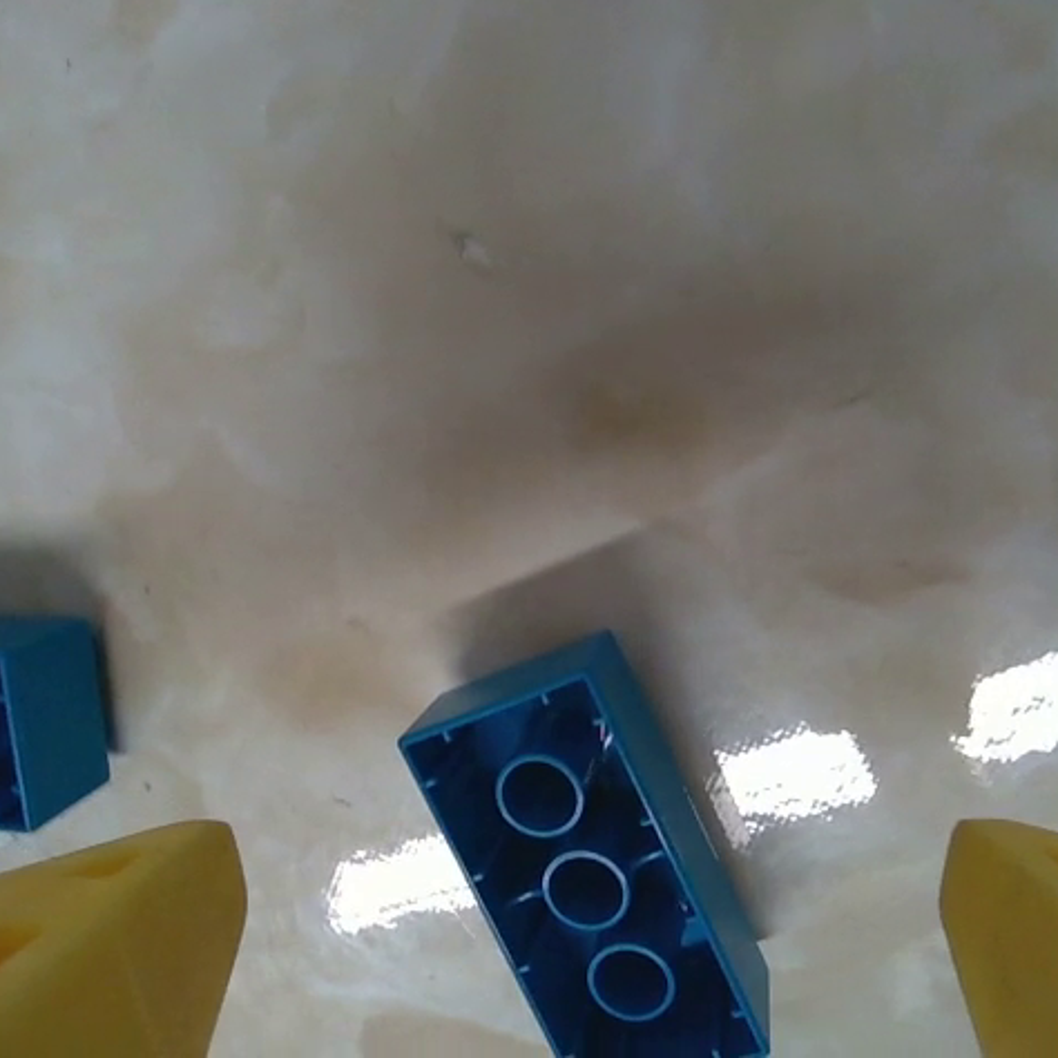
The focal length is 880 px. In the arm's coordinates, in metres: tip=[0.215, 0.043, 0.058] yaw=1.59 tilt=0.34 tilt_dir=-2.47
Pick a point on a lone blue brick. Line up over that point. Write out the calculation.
Lone blue brick: pixel (588, 869)
Spot straight below the gripper: (641, 736)
Error right in the picture ≈ -0.008 m
Error up in the picture ≈ -0.024 m
Picture right, in the arm's axes = (cos(yaw), sin(yaw)) = (cos(1.59), sin(1.59)) = (-0.019, 1.000)
Picture up, in the arm's axes = (-sin(yaw), cos(yaw)) = (-1.000, -0.019)
Move = error right × picture right + error up × picture up = -0.008 × (-0.019, 1.000) + (-0.024) × (-1.000, -0.019) = (0.024, -0.008) m
Target = tip + move = (0.215, 0.043) + (0.024, -0.008) = (0.239, 0.035) m
Length of the move = √(0.024² + (-0.008)²) = 0.025 m
Lined up already (within 0.02 m)? 0.025 ≥ 0.02, so no
